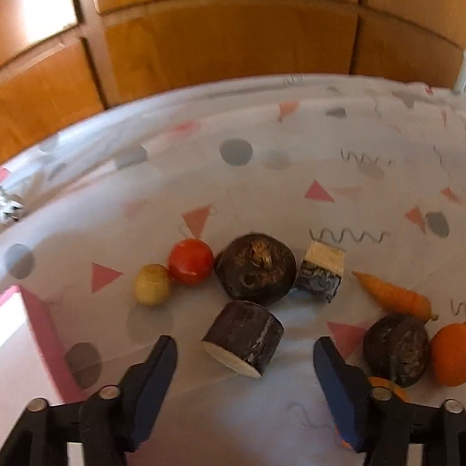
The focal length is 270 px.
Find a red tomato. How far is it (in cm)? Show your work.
Position in the image: (190, 262)
Opposite edges: (184, 283), (197, 239)
Size in the image = sqrt((197 - 184)^2 + (283 - 239)^2) = 46 px
Actual size ≈ 2.8 cm
Depth = focal length * actual size / size in the image = 270 * 2.8 / 46 = 16.4 cm
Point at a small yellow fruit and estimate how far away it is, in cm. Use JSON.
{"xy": [151, 283], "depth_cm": 14.5}
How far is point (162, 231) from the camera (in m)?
0.191
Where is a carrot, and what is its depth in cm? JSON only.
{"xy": [395, 299], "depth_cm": 14.7}
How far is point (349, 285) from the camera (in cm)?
16.7
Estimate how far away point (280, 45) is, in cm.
26.8
